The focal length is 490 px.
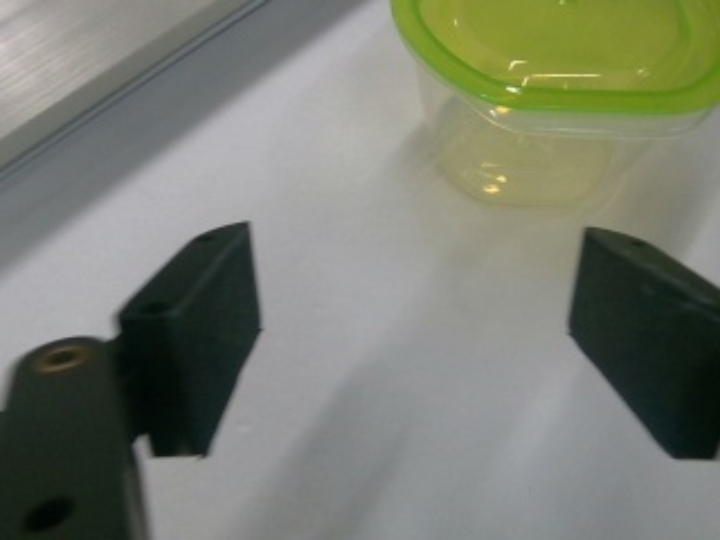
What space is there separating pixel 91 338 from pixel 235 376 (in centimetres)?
2.6

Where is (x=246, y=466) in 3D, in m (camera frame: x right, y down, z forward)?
(-0.032, 0.055, 0.137)

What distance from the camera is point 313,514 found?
13.0 cm

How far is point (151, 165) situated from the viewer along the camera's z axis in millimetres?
197

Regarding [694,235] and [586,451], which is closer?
[586,451]

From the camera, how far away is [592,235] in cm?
9.8

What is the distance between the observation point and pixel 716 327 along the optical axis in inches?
2.70

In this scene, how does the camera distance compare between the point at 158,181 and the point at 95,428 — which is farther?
the point at 158,181

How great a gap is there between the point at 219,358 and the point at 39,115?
16.5 centimetres

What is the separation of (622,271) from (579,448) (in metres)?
0.069

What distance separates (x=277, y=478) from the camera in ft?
0.444

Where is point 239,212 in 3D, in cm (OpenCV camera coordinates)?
(-4.4, -2.1, 18.3)

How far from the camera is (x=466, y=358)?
0.490 feet

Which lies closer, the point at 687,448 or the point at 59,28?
the point at 687,448

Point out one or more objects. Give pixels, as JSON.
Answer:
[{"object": "tub", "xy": [568, 77]}]

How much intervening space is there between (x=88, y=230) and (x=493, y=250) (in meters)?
0.147

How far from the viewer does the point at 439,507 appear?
12.9 centimetres

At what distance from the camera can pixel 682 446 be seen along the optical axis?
0.076 meters
